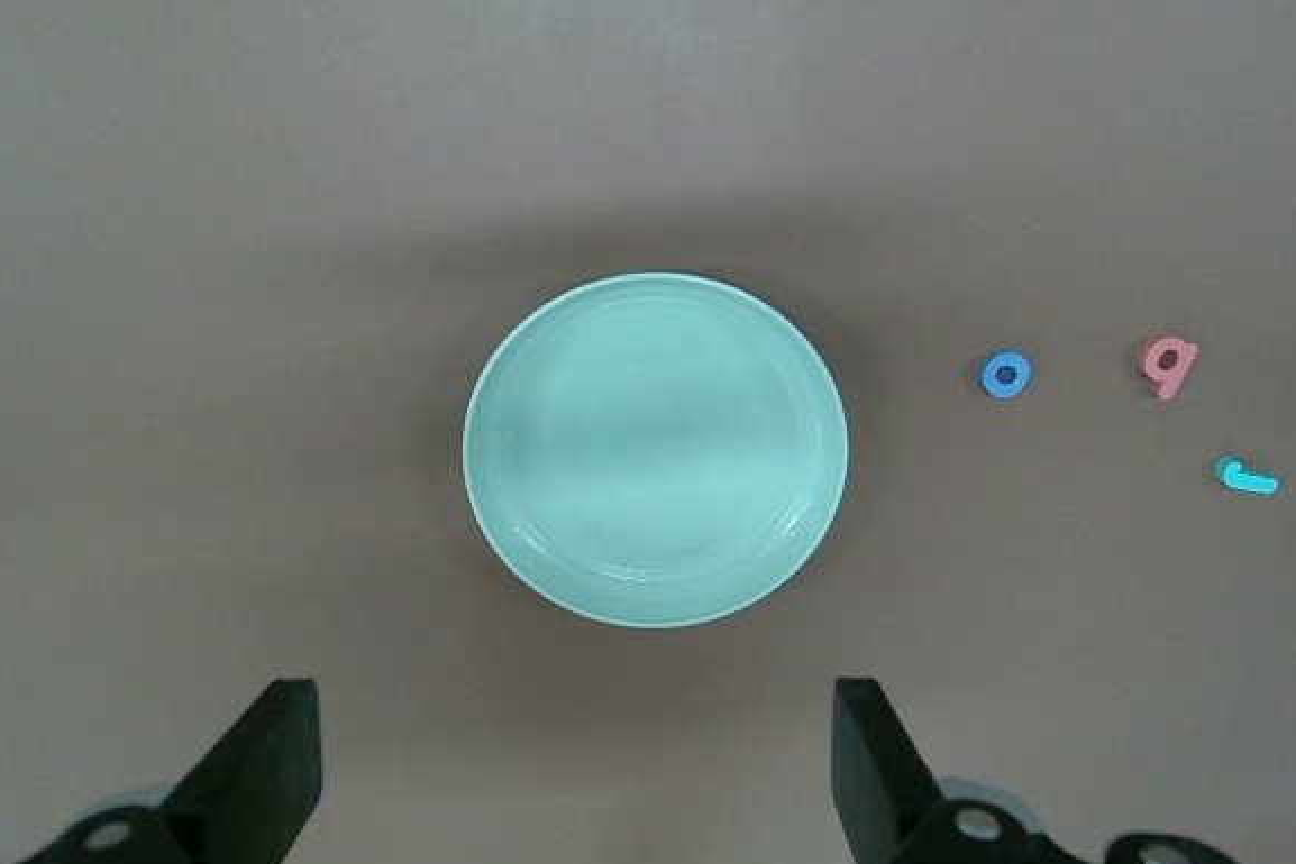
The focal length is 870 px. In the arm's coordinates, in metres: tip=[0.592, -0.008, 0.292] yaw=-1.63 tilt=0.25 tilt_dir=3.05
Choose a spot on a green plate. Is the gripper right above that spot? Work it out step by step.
Green plate: pixel (654, 443)
Going straight down, the gripper lands at: (614, 303)
Error right in the picture ~ 0.019 m
Error up in the picture ~ -0.079 m
Picture right, in the arm's axes = (cos(yaw), sin(yaw)) = (cos(-1.63), sin(-1.63)) = (-0.059, -0.998)
Picture up, in the arm's axes = (-sin(yaw), cos(yaw)) = (0.998, -0.059)
Move = error right * picture right + error up * picture up = 0.019 * (-0.059, -0.998) + (-0.079) * (0.998, -0.059) = (-0.080, -0.014) m
Goal = tip + move = (0.592, -0.008) + (-0.080, -0.014) = (0.512, -0.022) m
Length of the move = sqrt((-0.080)**2 + (-0.014)**2) = 0.081 m
Lined up (within 0.02 m)? 0.081 >= 0.02, so no
